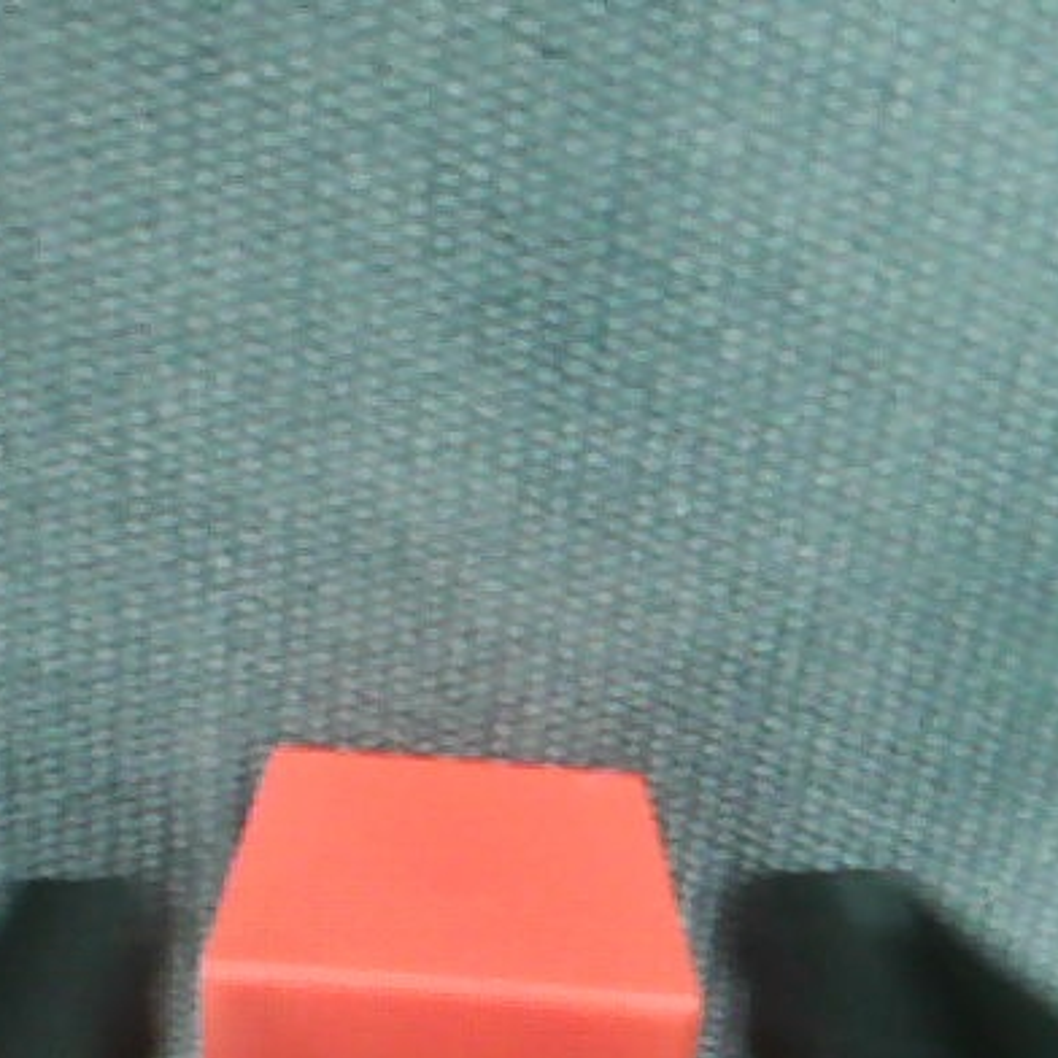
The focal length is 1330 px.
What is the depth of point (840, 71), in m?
0.095
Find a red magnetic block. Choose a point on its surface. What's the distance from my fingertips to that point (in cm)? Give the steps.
Where the fingertips would meet: pixel (436, 936), depth ≈ 12.0 cm
Red magnetic block: pixel (452, 997), depth ≈ 8.8 cm
Ahead = object depth - fingertip depth = 8.8 - 12.0 = -3.2 cm
Right of the fingertips ≈ 0.1 cm
Down from the fingertips ≈ -0.4 cm
Total distance = √(ahead² + right² + down²) = √((-3.2)² + 0.1² + (-0.4)²) = 3.2 cm
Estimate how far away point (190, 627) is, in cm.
11.1
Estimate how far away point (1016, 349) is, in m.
0.101
